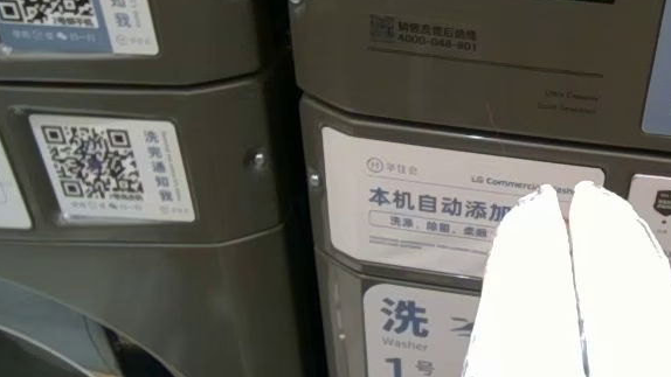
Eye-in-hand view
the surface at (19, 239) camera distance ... 0.64m.
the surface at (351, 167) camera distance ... 0.53m.
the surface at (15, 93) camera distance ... 0.57m.
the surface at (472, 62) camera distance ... 0.45m.
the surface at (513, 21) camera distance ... 0.43m.
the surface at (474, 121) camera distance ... 0.48m.
